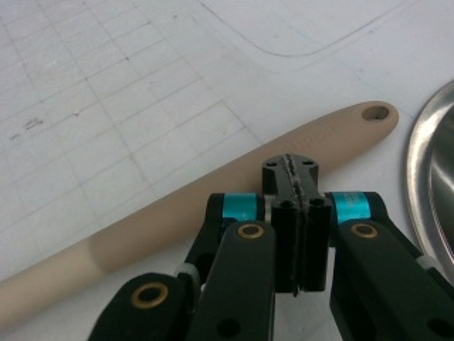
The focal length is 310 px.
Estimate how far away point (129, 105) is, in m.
0.15
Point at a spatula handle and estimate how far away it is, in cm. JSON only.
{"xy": [168, 228], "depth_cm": 9.9}
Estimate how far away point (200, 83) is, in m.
0.15
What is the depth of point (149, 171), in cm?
12.9
